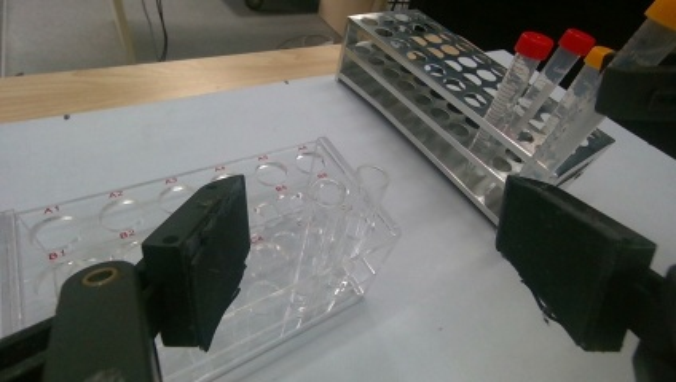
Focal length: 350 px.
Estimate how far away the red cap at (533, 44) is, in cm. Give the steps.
Actual size ~ 2.0 cm
Edge pixels: (520, 39), (549, 51)
Apparent size = sqrt((549 - 520)**2 + (51 - 39)**2) = 31 px
Distance from the camera = focal length * actual size / apparent size = 350 * 2.0 / 31 = 22.6 cm
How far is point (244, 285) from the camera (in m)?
0.14
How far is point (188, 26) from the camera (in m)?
1.85
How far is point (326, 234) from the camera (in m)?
0.17
